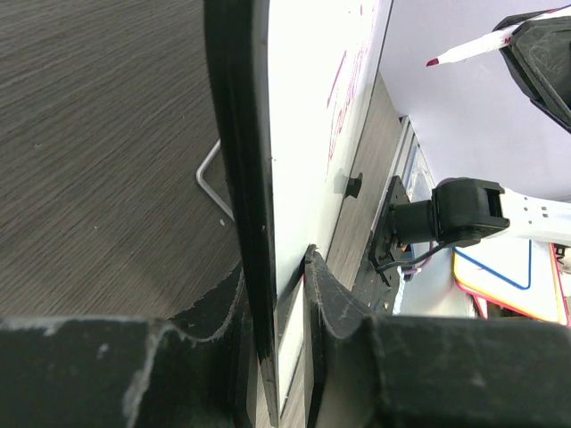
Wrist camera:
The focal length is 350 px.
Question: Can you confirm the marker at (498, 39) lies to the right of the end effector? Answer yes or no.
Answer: Yes.

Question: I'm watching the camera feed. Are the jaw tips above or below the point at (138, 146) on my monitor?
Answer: In the camera image, the jaw tips are below the point at (138, 146).

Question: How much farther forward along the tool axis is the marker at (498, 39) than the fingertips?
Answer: Around 126 mm to go.

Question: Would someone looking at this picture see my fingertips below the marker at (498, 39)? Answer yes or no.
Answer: Yes.

